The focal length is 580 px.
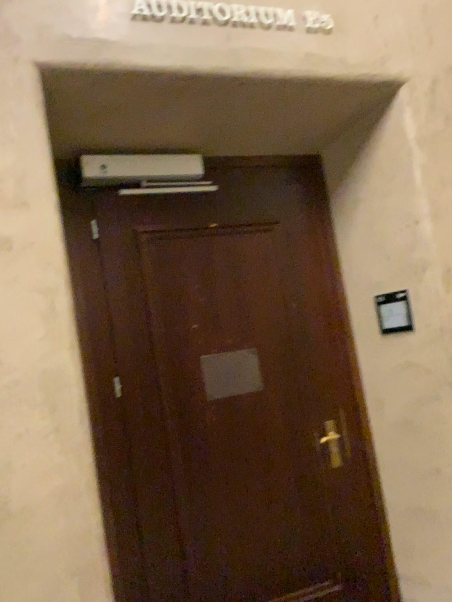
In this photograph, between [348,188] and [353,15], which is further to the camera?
[348,188]

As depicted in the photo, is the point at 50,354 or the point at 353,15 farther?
the point at 353,15

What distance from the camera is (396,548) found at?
3036 millimetres

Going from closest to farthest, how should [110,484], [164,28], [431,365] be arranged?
[164,28] → [110,484] → [431,365]

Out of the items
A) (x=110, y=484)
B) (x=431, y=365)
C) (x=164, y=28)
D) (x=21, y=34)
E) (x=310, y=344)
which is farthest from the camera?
(x=310, y=344)

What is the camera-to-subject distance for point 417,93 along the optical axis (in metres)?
2.80

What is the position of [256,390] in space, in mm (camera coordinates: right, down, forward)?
(153, 452, 2923)

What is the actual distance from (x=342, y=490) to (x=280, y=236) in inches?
54.4

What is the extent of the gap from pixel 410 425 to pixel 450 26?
2019mm

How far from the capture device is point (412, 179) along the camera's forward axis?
2770mm

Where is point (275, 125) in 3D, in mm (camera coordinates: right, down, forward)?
(242, -864, 2874)

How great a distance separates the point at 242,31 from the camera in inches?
97.7

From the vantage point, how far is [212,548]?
273 cm

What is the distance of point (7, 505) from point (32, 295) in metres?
0.71

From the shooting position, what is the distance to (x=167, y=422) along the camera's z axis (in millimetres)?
2732

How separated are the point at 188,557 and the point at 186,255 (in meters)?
1.44

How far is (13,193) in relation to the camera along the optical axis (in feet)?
6.71

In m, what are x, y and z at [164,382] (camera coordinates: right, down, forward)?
(-0.29, 0.39, 2.76)

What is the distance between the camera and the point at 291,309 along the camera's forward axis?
3.05 metres

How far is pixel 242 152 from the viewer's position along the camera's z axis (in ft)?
9.98

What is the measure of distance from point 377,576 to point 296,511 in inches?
24.3

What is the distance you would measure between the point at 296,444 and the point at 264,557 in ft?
1.87

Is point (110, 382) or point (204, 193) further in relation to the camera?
point (204, 193)
